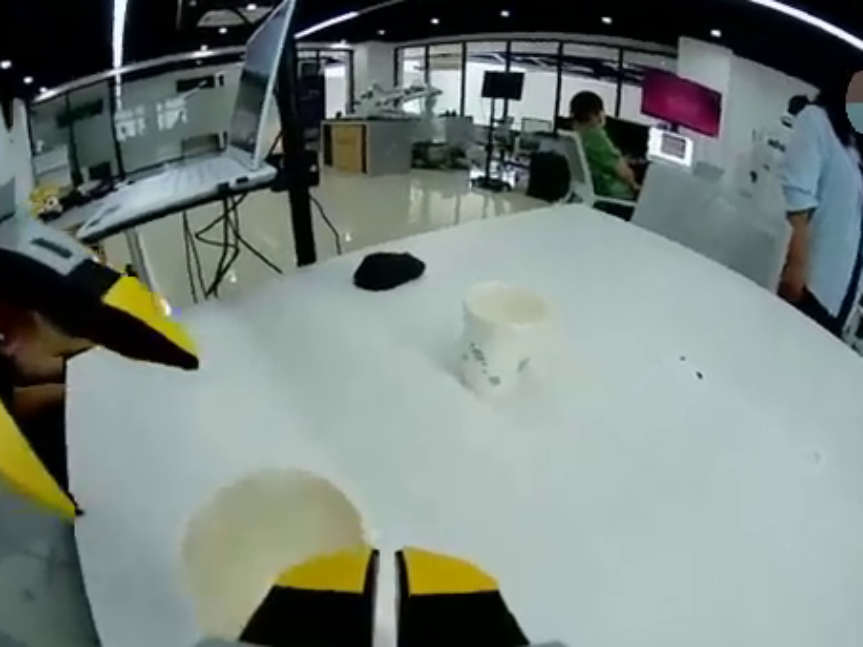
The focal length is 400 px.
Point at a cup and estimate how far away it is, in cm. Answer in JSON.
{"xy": [505, 313], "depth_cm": 31.8}
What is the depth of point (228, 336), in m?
0.435
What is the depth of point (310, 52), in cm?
452.7
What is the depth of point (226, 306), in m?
0.495
